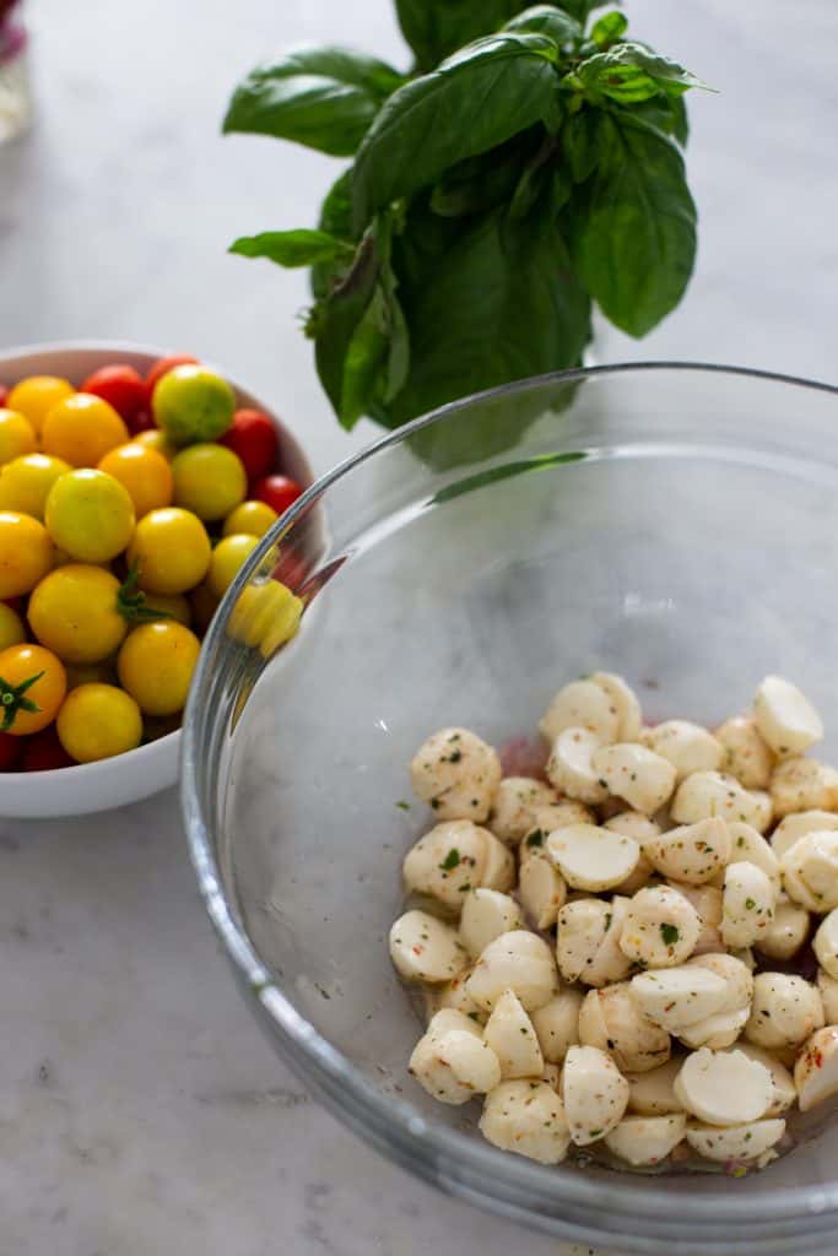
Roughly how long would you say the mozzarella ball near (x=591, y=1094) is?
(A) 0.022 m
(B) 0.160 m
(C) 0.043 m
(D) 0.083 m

A

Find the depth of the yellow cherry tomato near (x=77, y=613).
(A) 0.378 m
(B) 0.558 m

B

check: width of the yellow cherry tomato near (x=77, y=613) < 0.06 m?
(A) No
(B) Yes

B

